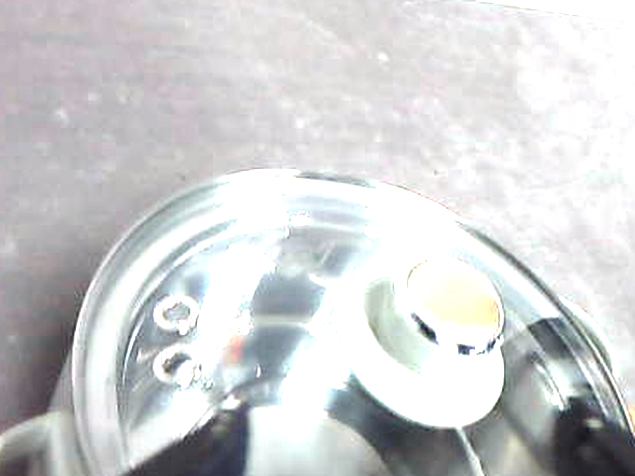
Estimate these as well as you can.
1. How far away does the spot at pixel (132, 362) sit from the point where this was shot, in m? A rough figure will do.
0.31 metres
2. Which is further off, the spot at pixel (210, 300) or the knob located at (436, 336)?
the spot at pixel (210, 300)
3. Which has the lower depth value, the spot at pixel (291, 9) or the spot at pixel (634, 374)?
the spot at pixel (634, 374)
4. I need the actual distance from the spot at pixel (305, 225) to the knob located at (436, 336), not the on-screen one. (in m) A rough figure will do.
0.13 metres
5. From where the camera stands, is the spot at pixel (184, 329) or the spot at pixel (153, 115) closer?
the spot at pixel (184, 329)
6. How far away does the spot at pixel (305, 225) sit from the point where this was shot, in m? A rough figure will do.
0.38 metres
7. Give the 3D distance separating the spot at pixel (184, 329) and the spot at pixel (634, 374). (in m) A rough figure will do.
0.40 metres
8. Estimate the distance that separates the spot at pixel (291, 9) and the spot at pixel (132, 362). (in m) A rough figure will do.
0.55 metres
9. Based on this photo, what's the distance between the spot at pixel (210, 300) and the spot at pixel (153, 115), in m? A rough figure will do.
0.28 metres
